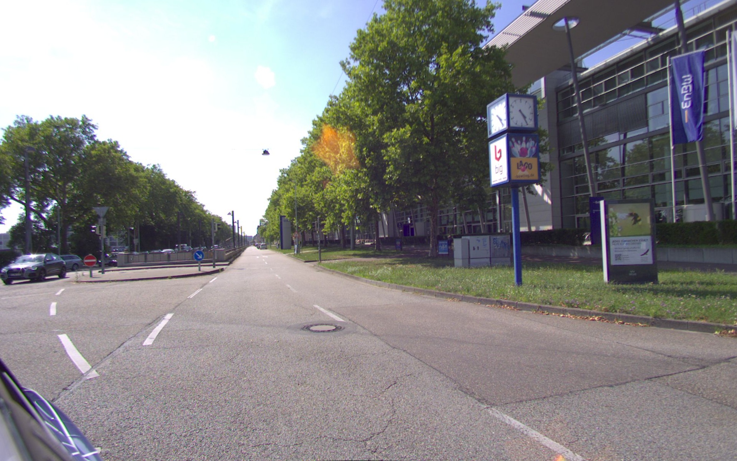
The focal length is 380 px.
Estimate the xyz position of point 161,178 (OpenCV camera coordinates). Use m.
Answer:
(-40.58, -9.89, 77.29)

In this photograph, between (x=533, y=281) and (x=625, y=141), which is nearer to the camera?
(x=533, y=281)

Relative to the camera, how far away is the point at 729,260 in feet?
51.7

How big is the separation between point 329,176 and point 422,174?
17.8m

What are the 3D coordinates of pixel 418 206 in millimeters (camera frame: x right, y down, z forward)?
(3808, -1552, 26322)

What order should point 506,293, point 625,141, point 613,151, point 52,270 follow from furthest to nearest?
1. point 613,151
2. point 625,141
3. point 52,270
4. point 506,293

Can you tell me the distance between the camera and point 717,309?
693 cm

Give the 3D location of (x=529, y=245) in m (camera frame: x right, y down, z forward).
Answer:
(12.03, 1.11, 27.55)

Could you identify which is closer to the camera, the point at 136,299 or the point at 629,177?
the point at 136,299

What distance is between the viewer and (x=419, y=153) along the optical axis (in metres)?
19.8

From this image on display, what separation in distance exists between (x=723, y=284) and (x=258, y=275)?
1982 centimetres

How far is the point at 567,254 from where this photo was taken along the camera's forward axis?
78.0ft

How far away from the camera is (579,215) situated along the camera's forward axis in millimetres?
38803

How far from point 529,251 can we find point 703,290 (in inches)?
731

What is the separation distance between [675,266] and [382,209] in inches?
601

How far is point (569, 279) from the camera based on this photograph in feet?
38.4

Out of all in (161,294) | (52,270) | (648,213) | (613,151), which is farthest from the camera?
(613,151)

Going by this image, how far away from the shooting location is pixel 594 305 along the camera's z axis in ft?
25.9

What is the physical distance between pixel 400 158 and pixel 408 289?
9194mm

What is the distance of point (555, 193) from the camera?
41.0 meters

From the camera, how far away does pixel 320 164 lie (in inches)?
1814

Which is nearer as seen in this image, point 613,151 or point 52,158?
point 613,151

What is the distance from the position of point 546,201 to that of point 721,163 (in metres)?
14.9
